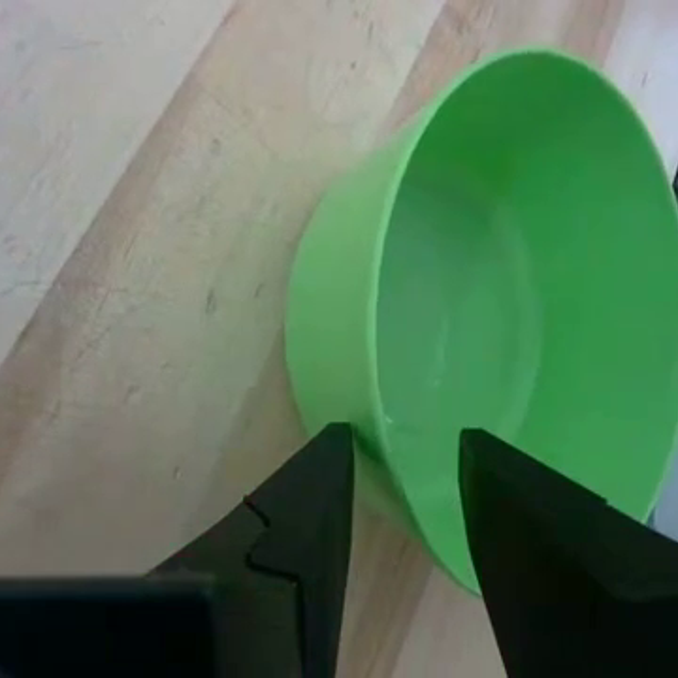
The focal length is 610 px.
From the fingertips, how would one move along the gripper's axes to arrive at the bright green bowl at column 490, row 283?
My fingers reach the bright green bowl at column 490, row 283 once I move 3.1 cm to the right, 1.1 cm up and 8.1 cm forward.
